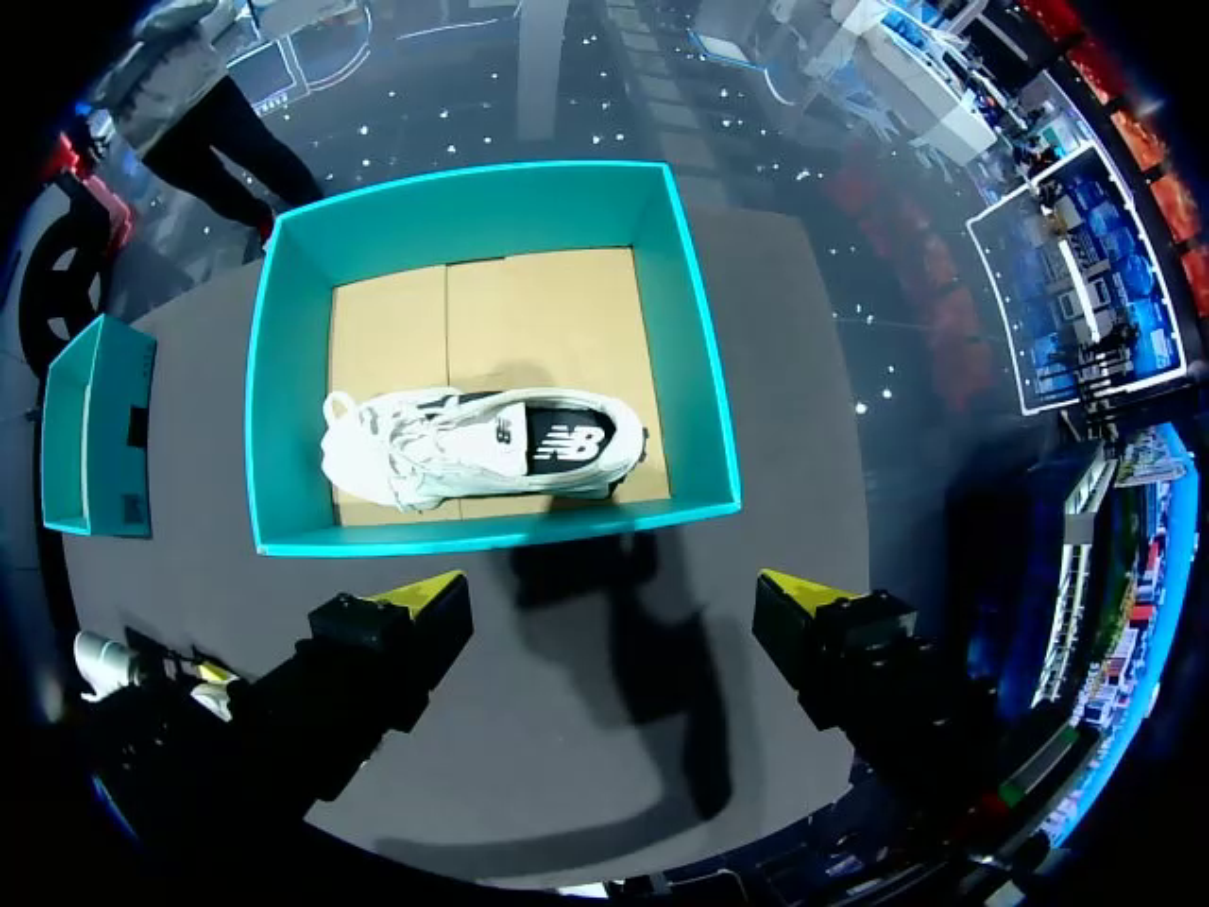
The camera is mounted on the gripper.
I'm about to grab the shoe at x=408, y=452. How wide is it?
74 mm
depth from camera for the shoe at x=408, y=452
288 mm
